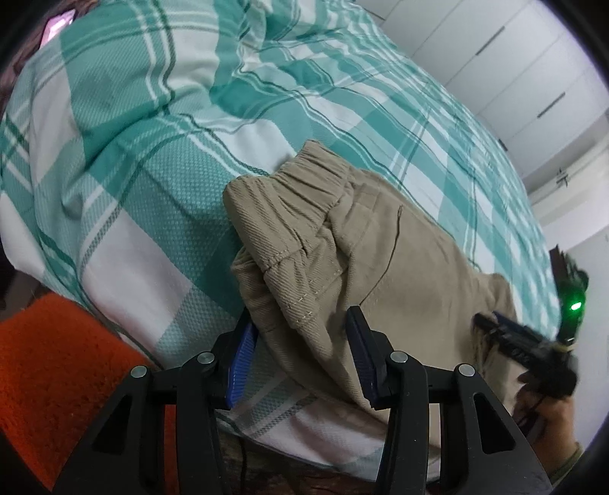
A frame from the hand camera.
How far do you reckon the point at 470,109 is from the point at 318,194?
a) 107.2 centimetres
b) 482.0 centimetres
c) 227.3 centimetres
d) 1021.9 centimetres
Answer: c) 227.3 centimetres
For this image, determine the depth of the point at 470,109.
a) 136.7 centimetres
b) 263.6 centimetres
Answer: a) 136.7 centimetres
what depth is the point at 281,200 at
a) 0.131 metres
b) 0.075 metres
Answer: a) 0.131 metres
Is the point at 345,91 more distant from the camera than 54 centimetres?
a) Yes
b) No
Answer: b) No
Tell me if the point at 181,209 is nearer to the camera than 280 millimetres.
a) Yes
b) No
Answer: a) Yes
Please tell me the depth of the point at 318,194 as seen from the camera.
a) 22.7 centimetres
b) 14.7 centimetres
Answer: b) 14.7 centimetres
